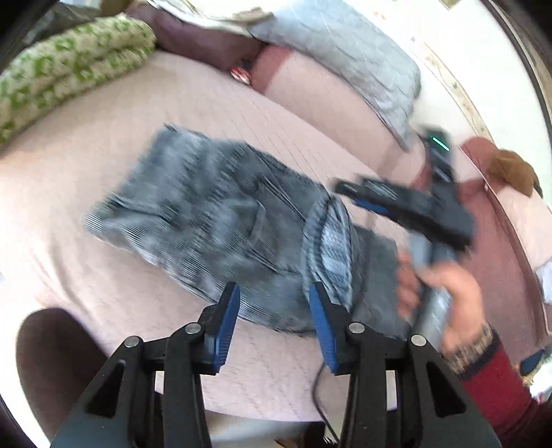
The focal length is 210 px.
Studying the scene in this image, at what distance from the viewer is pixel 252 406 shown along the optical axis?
0.152 m

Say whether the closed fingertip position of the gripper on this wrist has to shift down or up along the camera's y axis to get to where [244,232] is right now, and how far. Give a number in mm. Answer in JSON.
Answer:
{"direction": "up", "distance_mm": 35}

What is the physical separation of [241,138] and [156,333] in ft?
1.098

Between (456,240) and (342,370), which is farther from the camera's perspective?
(456,240)

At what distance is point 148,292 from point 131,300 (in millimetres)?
19

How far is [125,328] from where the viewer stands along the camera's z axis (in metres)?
0.136

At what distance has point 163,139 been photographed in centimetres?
21.9

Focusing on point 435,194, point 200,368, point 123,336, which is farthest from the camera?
point 435,194

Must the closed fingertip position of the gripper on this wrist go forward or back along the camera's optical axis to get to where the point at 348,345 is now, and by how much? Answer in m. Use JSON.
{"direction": "back", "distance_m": 0.064}

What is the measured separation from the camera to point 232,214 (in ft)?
0.711

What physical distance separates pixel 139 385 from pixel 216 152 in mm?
247

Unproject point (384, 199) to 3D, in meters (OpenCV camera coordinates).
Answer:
(0.107, -0.032, 0.186)

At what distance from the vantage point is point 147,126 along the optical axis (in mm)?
258

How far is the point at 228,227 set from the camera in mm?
207

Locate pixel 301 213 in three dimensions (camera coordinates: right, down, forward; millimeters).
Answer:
(37, -27, 294)

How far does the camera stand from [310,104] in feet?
1.909

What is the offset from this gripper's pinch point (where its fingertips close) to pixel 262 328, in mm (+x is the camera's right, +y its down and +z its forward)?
(-12, 64, 71)

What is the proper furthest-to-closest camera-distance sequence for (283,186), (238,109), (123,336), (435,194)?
(238,109) → (283,186) → (435,194) → (123,336)

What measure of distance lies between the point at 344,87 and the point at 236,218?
0.614m

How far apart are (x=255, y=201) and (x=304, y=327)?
0.511ft

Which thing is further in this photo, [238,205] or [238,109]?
[238,109]

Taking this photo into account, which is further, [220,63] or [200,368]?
[220,63]

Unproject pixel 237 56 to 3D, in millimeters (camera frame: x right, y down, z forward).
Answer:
(-109, -520, 463)

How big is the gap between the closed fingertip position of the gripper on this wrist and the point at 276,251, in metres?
0.109

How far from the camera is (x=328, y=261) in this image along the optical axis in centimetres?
25.4

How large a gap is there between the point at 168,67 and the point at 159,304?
0.582 m

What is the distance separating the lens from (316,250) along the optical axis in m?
0.259
